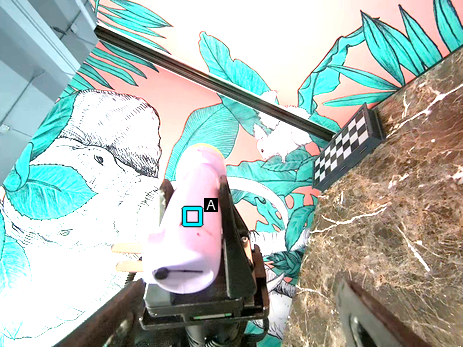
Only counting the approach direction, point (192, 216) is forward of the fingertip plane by 0.025 m.
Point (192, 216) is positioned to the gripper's left.
